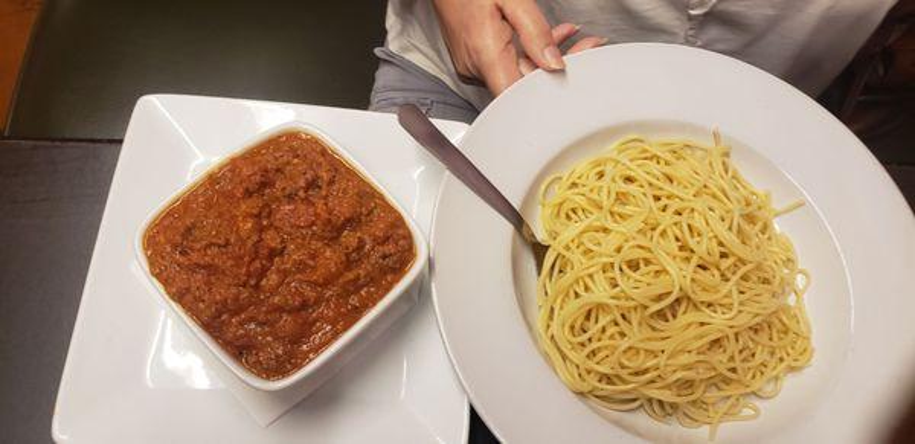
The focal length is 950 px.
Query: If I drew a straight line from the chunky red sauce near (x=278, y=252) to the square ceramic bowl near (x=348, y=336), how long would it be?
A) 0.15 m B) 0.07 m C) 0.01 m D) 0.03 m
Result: B
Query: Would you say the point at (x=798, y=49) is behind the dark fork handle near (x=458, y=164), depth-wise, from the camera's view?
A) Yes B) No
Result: A
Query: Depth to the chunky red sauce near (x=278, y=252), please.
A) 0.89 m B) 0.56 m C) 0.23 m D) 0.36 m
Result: B
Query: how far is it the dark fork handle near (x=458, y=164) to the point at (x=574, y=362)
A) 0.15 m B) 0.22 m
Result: A
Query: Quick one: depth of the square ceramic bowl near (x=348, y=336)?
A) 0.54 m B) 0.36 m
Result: A
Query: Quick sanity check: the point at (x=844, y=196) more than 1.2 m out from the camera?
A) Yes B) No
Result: B
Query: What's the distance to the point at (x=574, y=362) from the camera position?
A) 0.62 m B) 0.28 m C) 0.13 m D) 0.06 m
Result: A
